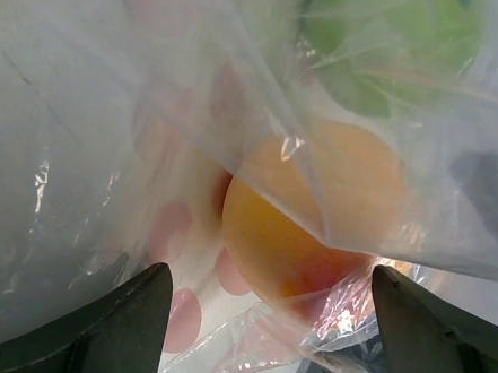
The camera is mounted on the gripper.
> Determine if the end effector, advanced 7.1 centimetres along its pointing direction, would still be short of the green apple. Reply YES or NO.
YES
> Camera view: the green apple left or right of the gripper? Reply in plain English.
From what I can see, right.
